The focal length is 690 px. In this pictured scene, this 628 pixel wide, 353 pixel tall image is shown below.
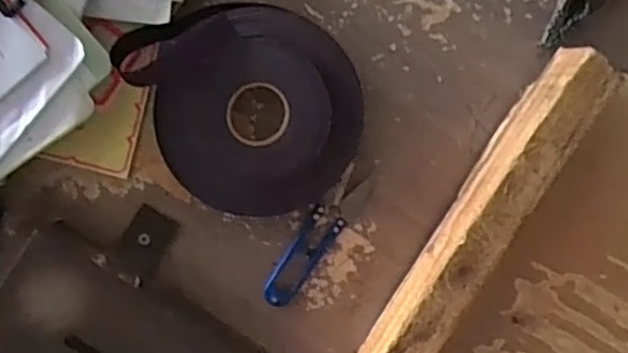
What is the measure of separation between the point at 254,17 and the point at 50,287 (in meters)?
0.218

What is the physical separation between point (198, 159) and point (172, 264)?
0.083m

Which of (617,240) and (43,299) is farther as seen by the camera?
(617,240)

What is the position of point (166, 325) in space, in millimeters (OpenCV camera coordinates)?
(-97, 98, 454)

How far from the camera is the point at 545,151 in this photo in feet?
1.421

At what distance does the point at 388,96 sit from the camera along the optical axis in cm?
49.0

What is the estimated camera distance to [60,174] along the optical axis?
0.480 m

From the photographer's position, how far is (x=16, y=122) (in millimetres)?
443

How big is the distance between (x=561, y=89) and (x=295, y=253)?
20.8 centimetres

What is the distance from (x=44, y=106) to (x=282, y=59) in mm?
157

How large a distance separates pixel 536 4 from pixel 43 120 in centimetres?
34.4

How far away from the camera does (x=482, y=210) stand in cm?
43.8

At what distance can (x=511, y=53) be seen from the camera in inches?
19.40

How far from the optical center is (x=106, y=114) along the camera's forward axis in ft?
1.545

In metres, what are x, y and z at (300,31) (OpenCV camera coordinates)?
(-0.009, -0.096, 0.460)

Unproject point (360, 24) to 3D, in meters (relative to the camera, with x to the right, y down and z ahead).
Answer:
(0.032, -0.106, 0.484)

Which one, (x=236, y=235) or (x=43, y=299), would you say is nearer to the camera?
(x=43, y=299)

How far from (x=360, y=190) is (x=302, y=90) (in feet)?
0.275

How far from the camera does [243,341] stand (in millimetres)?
478

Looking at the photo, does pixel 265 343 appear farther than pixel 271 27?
Yes

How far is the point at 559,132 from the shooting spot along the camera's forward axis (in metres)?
0.432
